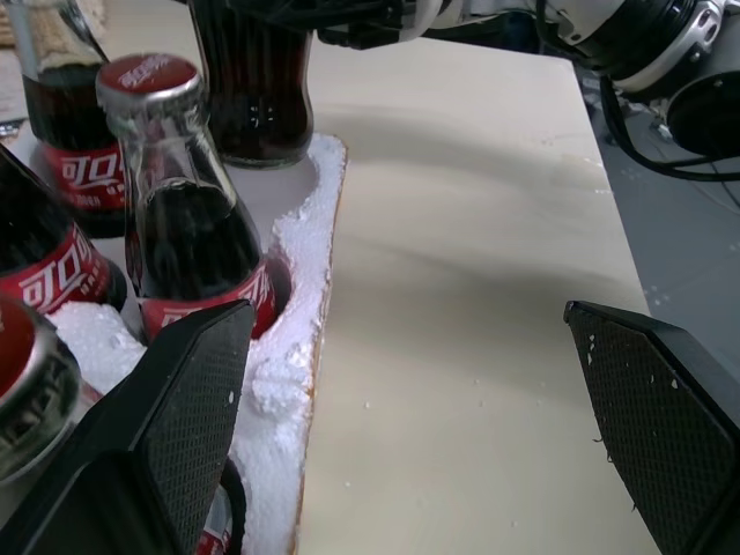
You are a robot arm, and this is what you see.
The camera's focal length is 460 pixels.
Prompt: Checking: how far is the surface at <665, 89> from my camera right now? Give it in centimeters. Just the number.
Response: 28

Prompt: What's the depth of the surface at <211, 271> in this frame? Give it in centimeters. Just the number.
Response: 16

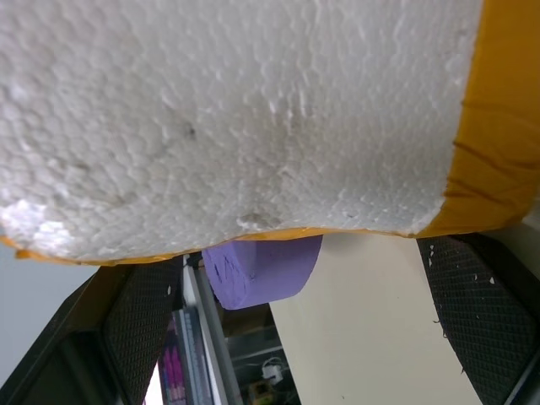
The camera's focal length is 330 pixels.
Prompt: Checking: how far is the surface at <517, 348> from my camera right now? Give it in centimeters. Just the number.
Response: 6

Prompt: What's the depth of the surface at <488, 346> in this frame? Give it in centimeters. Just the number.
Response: 7

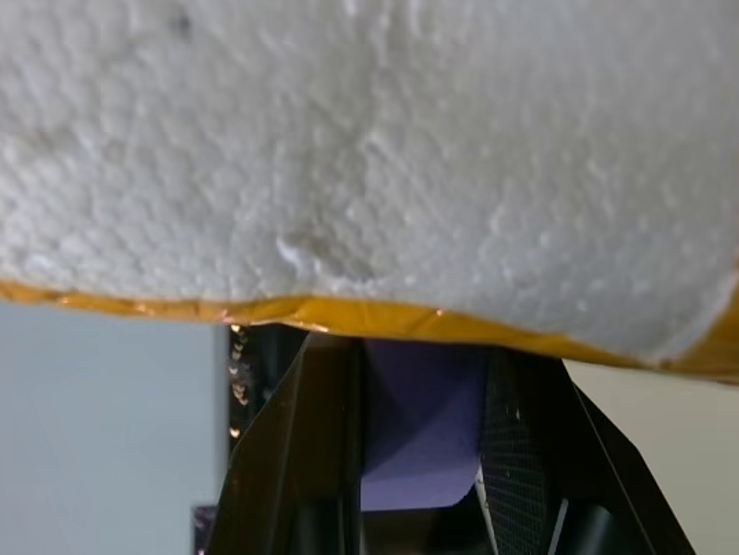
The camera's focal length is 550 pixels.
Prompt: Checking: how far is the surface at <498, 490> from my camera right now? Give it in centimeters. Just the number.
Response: 8

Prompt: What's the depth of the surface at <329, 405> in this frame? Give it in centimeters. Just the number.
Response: 7

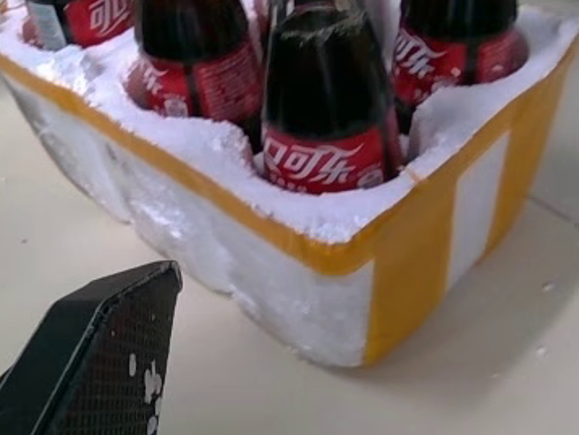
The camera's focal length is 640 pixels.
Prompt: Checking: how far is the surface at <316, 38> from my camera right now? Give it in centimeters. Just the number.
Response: 20

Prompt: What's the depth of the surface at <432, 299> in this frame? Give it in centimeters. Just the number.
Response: 28

